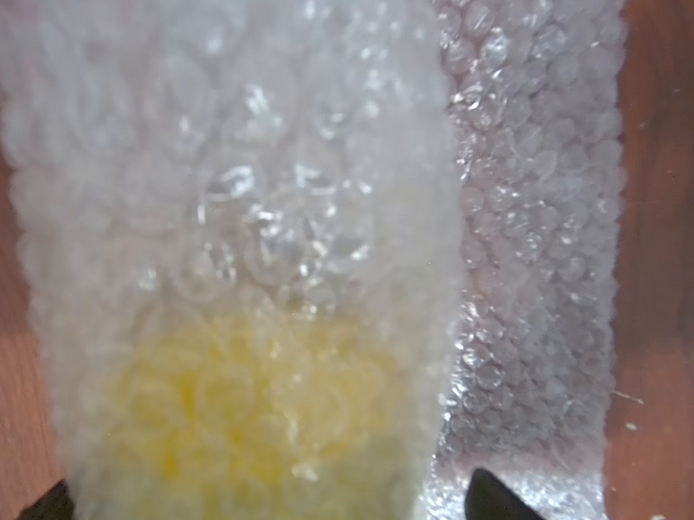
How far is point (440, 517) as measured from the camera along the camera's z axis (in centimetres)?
18.3

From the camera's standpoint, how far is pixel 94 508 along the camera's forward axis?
4.52 inches

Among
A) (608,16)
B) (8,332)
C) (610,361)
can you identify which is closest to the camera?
(8,332)

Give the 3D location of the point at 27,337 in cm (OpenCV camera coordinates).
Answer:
(-11.8, 2.7, 12.3)

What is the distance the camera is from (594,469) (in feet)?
0.657

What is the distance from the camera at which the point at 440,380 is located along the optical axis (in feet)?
0.547

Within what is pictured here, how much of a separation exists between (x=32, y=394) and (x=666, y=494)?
0.948 ft

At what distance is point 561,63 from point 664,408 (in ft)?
0.507

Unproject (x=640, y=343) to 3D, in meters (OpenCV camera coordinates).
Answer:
(0.125, 0.034, 0.192)

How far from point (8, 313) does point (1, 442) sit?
4.9 cm

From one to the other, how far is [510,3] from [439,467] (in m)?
0.170

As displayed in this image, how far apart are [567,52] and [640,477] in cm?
18.5

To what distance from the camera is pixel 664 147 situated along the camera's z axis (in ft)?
0.572

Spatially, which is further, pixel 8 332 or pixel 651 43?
pixel 651 43

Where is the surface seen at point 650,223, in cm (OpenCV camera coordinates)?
(12.1, -1.4, 18.1)

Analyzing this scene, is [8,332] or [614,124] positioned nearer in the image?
[8,332]

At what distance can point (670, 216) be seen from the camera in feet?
0.598

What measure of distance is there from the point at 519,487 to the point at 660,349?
8.4cm

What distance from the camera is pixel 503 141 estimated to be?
150 millimetres

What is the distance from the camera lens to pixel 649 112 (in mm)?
169

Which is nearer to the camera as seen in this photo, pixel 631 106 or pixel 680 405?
pixel 631 106

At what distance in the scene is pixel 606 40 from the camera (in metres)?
0.157

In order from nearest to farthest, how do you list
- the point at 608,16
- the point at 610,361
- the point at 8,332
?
the point at 8,332 < the point at 608,16 < the point at 610,361
